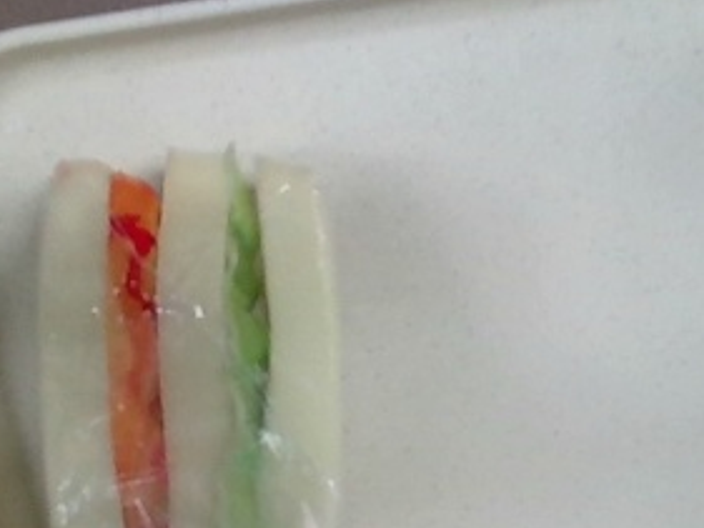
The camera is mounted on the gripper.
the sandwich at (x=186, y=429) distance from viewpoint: 14.5 centimeters
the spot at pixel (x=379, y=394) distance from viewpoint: 21.2 centimeters
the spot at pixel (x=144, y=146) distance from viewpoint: 20.0 centimeters
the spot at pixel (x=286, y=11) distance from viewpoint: 20.0 centimeters
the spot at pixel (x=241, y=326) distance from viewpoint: 15.8 centimeters
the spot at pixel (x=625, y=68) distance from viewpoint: 20.9 centimeters
